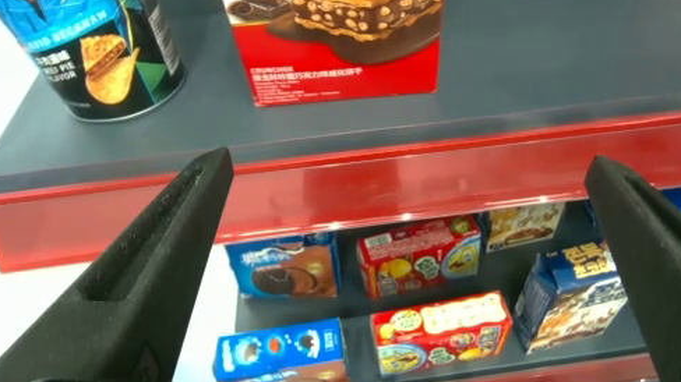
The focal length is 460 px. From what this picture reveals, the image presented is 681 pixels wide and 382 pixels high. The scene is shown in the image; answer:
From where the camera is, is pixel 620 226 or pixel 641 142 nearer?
pixel 620 226

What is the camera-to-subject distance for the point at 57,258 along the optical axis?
0.754 feet

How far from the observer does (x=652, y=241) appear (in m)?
0.091

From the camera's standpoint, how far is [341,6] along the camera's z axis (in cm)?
19.5

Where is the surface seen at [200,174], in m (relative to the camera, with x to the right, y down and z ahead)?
(-0.034, -0.004, 0.114)

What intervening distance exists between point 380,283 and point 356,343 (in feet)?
0.256

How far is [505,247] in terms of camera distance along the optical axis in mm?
616

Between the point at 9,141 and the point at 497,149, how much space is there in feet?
0.792

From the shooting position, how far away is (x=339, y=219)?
233 millimetres

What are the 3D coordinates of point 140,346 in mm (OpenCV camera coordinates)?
(-35, 27, 81)

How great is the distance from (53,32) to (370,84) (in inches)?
5.59

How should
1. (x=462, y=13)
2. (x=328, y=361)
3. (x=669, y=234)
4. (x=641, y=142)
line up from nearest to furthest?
(x=669, y=234) → (x=641, y=142) → (x=462, y=13) → (x=328, y=361)

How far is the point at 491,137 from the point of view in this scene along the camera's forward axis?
0.216 m

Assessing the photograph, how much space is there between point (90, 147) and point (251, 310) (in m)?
0.404

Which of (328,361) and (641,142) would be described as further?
(328,361)

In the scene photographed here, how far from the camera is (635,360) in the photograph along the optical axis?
0.512 metres

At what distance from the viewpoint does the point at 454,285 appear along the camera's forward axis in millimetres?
591

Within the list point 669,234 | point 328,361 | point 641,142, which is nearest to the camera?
point 669,234

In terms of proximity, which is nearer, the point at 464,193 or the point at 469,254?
the point at 464,193

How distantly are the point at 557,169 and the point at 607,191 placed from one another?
0.120 meters

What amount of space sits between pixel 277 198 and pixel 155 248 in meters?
0.131

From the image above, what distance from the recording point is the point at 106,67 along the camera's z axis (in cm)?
22.1

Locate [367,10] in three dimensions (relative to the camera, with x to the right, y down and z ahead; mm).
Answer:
(12, -79, 198)
